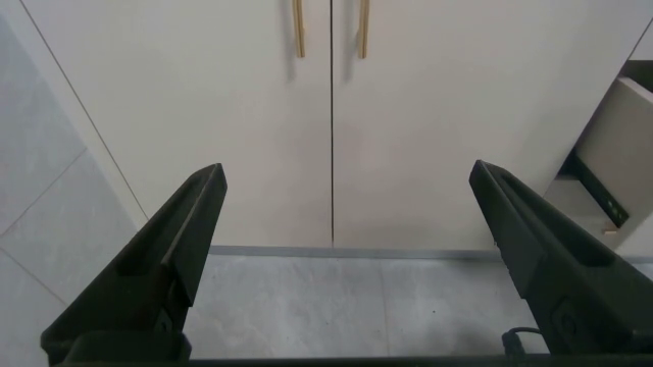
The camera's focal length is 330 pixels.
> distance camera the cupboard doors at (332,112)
Close to 0.511 m.
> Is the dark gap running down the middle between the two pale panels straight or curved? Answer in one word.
Straight
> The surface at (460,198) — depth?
Looks like 0.636 m.
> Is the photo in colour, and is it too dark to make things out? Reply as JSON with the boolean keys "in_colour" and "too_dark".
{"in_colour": true, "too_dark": false}
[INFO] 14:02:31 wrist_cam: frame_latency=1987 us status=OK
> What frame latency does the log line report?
The log line reports a frame latency of 1987 us.
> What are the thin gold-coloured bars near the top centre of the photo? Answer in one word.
Handles
